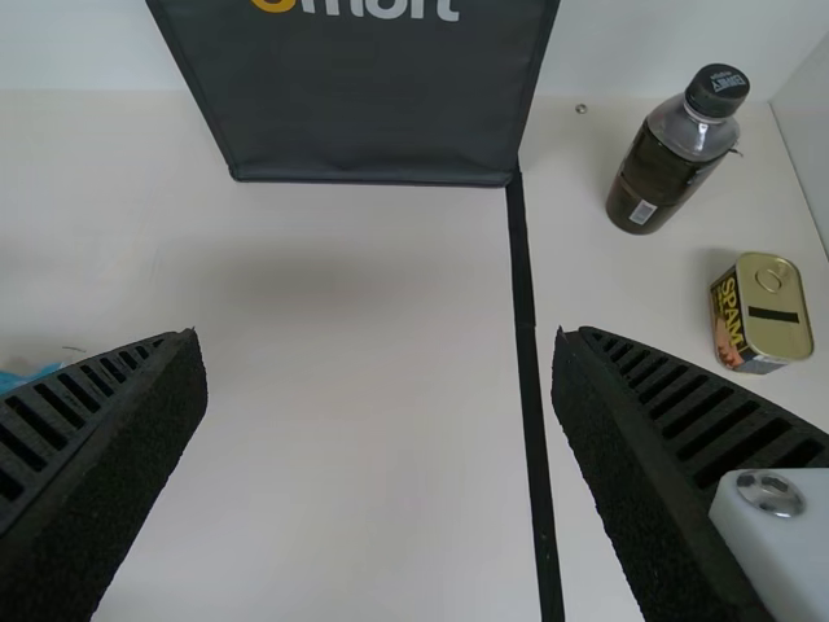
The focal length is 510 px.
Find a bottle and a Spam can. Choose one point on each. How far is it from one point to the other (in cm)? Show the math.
Bottle: pixel (687, 136), depth ≈ 41.1 cm
Spam can: pixel (758, 303), depth ≈ 43.5 cm
Gap across the image ≈ 15.5 cm
Depth gap = 43.5 - 41.1 = 2.4 cm
Distance = √(gap across the image² + depth gap²) = √(15.5² + 2.4²) = 15.7 cm
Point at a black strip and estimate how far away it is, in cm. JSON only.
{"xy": [516, 210], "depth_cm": 52.8}
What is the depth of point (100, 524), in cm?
7.4
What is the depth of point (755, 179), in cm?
55.3
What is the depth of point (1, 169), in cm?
54.2
